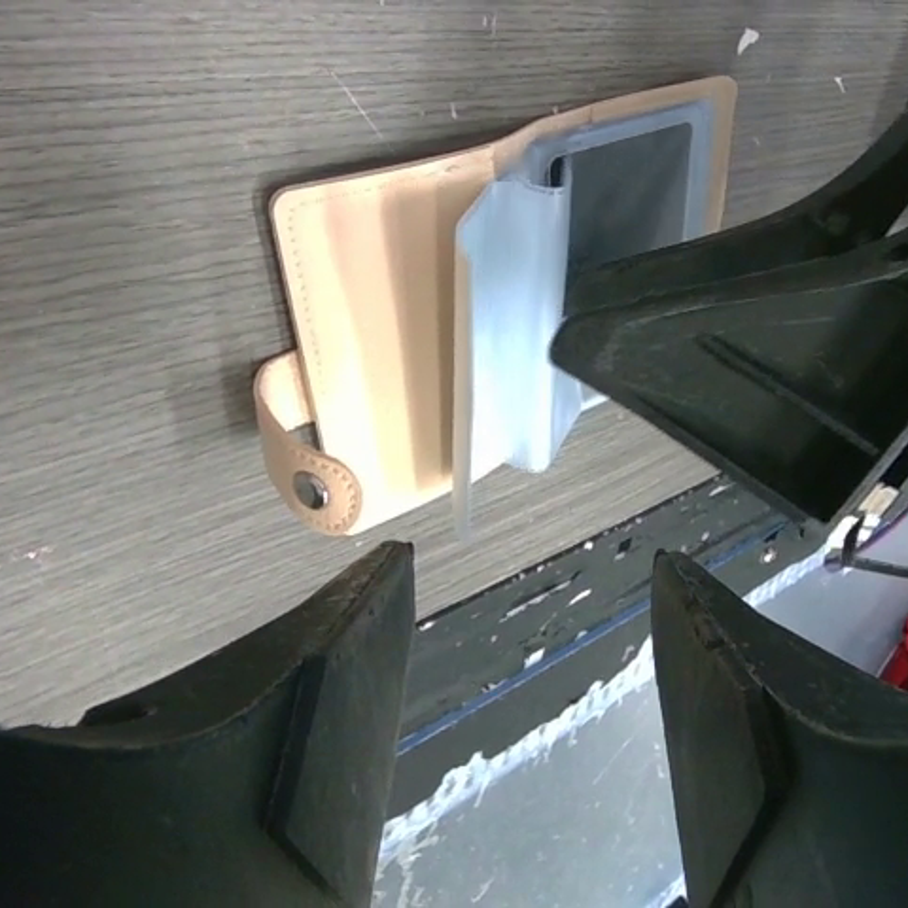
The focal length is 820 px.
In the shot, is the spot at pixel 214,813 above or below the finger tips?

below

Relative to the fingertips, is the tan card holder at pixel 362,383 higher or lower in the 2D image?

higher

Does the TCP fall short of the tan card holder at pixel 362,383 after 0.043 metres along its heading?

yes

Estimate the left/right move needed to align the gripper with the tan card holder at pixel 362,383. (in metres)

left: 0.046 metres

